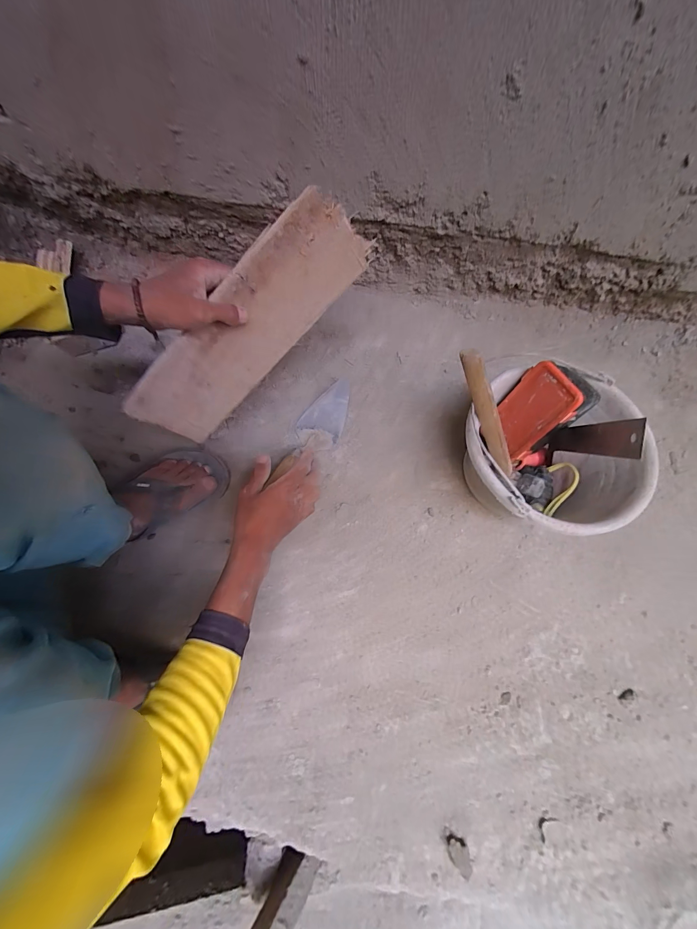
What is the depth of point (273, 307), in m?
0.404
